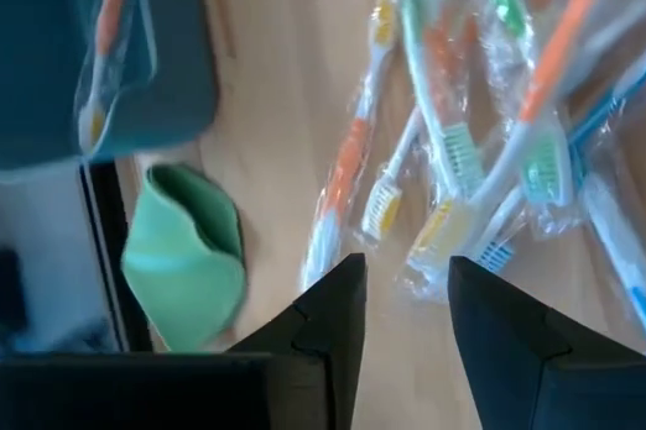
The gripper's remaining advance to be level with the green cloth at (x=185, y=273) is 0.144m.
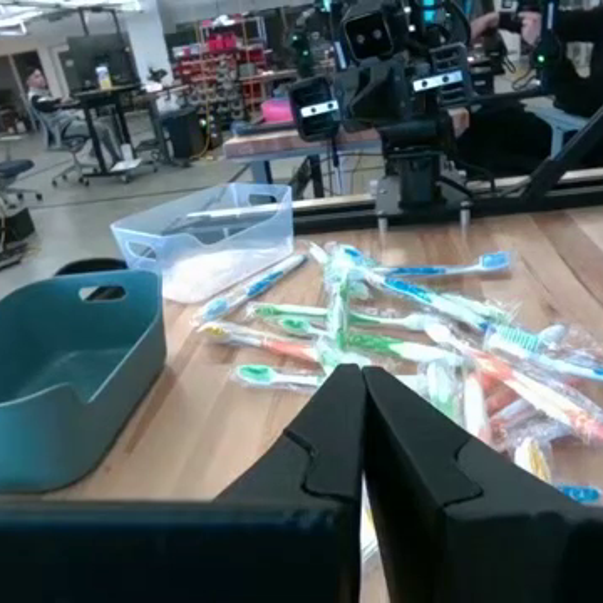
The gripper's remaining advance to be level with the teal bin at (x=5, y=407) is 0.172m.
